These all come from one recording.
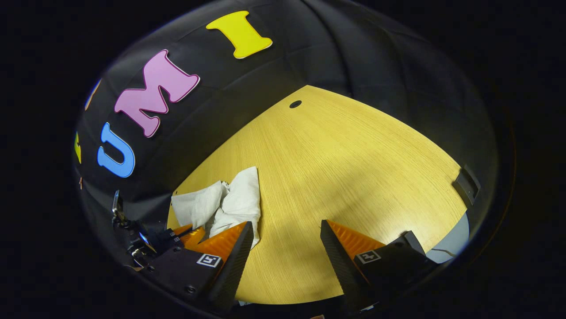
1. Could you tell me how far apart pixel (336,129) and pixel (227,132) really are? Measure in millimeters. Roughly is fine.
~548 millimetres
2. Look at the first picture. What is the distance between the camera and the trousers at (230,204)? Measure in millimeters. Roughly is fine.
~352 millimetres
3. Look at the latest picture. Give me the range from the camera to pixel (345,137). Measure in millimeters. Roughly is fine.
~314 millimetres
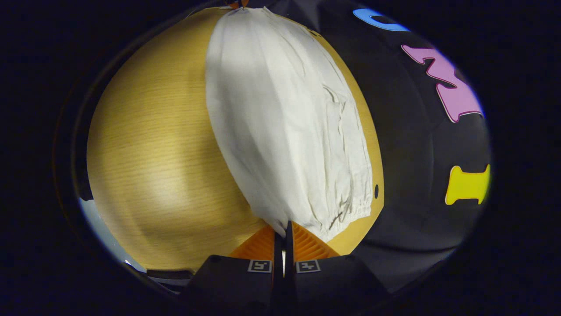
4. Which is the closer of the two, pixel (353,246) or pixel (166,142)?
pixel (166,142)
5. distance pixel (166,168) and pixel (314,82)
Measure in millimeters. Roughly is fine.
~273 millimetres
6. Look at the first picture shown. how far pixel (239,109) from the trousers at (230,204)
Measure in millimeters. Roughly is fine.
~497 millimetres
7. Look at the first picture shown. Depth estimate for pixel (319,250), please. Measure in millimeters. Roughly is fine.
~196 millimetres
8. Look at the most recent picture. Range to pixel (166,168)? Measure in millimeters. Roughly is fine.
~92 millimetres
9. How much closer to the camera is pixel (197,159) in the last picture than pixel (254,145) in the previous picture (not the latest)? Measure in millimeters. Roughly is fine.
414 millimetres
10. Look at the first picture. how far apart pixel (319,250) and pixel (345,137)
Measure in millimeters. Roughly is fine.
~281 millimetres
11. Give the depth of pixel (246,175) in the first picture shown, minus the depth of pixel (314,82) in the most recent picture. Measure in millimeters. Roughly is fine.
173 millimetres
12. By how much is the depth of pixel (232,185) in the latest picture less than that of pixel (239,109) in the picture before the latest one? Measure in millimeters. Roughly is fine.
484 millimetres
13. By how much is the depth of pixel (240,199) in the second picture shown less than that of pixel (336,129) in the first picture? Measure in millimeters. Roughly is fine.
215 millimetres
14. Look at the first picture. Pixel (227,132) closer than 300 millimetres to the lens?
no
